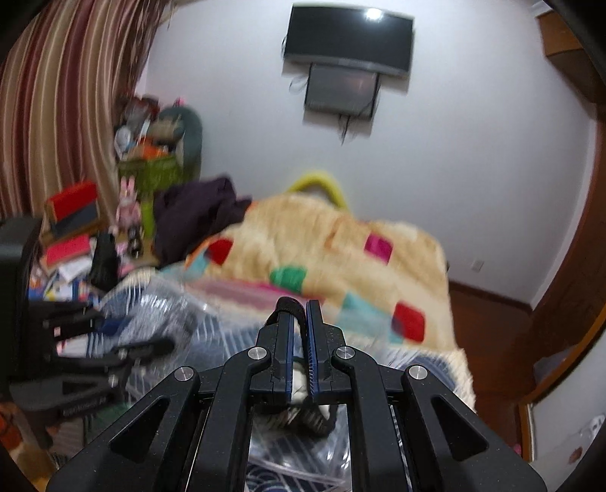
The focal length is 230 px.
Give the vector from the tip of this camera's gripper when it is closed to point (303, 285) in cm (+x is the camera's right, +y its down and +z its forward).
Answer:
(1.5, 4.3, 40.8)

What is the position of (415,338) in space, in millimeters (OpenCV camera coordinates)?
(254, 186, 430)

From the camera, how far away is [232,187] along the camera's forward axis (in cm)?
85.4

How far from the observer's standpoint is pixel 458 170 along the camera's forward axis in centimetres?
113.3

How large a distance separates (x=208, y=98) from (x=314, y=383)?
1837 millimetres

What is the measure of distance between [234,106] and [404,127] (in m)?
1.111

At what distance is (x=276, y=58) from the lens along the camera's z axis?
1109 mm

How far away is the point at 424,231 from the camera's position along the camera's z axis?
1.394 metres

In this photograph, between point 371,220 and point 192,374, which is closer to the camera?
point 192,374

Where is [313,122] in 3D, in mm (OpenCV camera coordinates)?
(103, -791, 1279)

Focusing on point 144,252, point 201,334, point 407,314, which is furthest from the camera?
point 144,252

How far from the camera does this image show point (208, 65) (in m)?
1.206

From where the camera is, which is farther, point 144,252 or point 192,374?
point 144,252

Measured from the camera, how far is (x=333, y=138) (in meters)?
1.298

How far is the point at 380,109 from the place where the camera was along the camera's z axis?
3.687ft

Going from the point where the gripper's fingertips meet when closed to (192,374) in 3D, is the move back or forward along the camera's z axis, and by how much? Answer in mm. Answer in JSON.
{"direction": "back", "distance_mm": 62}

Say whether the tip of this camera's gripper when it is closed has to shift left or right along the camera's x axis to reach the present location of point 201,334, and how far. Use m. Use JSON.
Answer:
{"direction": "left", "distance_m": 0.122}

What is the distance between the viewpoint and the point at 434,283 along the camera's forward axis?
61.2 cm

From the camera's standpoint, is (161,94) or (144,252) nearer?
(144,252)

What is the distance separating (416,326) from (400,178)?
3.623ft

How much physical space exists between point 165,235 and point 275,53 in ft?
4.328

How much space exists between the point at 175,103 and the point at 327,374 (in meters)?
2.015

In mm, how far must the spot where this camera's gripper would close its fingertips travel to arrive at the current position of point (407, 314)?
441

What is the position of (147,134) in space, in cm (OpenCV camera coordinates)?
(-109.2, -85.9, 129.7)

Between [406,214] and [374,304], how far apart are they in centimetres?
109.3

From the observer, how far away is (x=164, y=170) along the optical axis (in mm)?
1326

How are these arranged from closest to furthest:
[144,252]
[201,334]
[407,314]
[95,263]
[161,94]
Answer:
[201,334], [407,314], [95,263], [144,252], [161,94]
